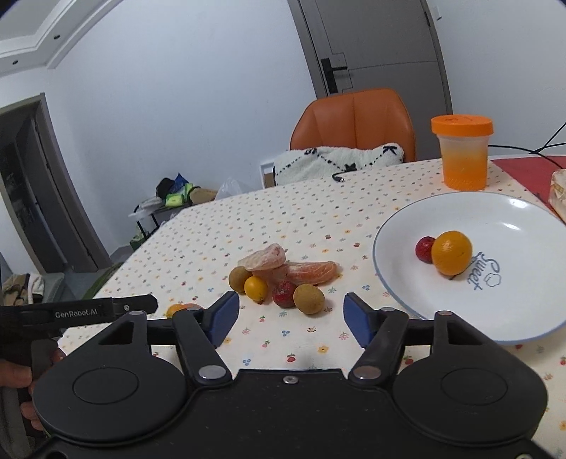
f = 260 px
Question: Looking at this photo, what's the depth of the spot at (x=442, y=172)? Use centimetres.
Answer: Close to 40.6 centimetres.

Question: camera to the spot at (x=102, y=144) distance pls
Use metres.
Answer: About 1.875 metres.

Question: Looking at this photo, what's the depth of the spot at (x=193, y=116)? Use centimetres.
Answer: Somewhere near 168.6 centimetres.

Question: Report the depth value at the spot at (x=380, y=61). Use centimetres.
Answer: Approximately 132.9 centimetres.

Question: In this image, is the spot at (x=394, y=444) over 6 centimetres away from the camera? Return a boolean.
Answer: False

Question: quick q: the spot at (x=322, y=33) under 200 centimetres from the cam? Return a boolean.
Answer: True

